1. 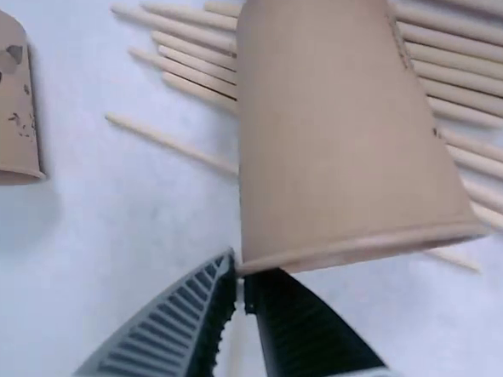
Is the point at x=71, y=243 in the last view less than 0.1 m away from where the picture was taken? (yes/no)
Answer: no
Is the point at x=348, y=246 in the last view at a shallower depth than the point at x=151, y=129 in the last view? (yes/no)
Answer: yes
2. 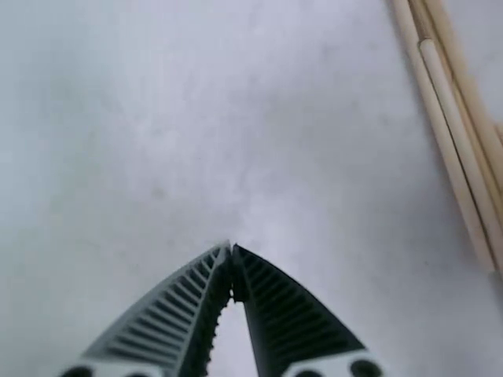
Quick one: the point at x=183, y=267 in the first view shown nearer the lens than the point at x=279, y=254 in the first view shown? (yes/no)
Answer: no
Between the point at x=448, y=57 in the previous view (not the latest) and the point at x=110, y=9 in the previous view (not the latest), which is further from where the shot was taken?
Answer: The point at x=110, y=9 in the previous view (not the latest) is further away.
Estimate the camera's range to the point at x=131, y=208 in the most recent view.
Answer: 0.172 m from the camera.
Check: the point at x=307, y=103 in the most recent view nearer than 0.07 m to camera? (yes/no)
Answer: no
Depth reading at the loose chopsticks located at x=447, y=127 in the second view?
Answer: Depth: 0.155 m.
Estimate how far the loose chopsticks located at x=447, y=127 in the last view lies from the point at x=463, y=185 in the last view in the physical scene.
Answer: That's roughly 0.026 m.
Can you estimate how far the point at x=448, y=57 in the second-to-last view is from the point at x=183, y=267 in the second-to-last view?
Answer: Just about 0.151 m.
